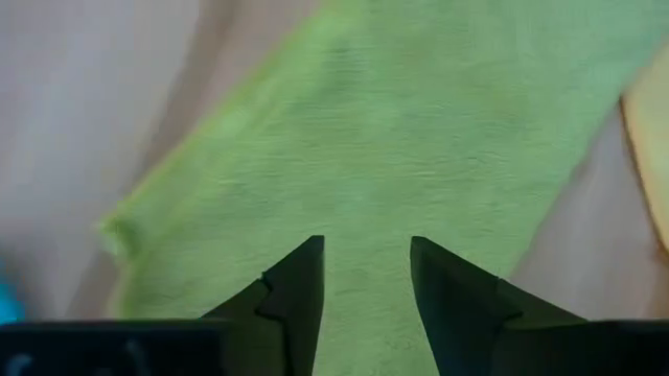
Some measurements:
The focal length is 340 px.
**Is the cloth seen at <644, 99> inside 9.2 cm of the manipulator's finger tips?**
no

**Left or right: where is the lime green towel seen at <405, 131> relative to the jaws?**
right

**How far must you still advance to be level with the lime green towel seen at <405, 131> (centimetres)?**
6.8 cm

**vertical offset of the lime green towel seen at <405, 131> from the tool axis in the end effector's frame (centimetres)?**
up: 2.7 cm

